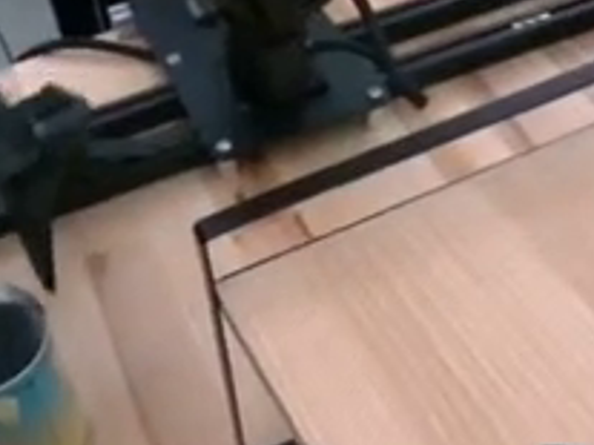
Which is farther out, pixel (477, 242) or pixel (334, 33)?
pixel (334, 33)

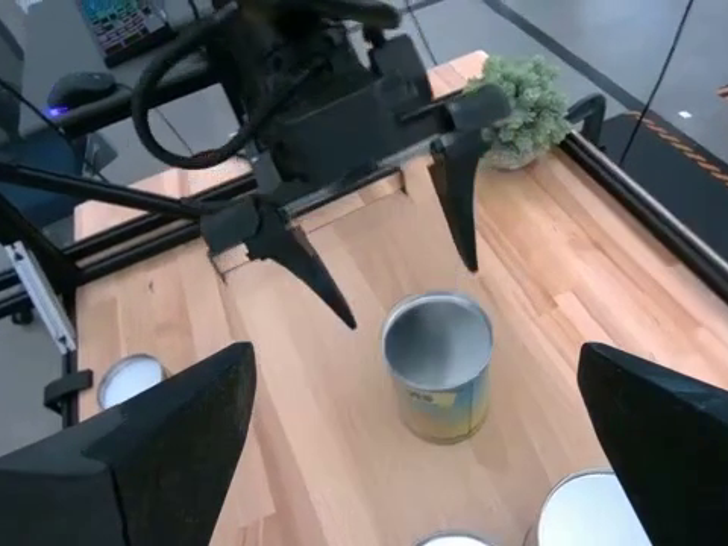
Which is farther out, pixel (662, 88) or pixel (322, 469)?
pixel (662, 88)

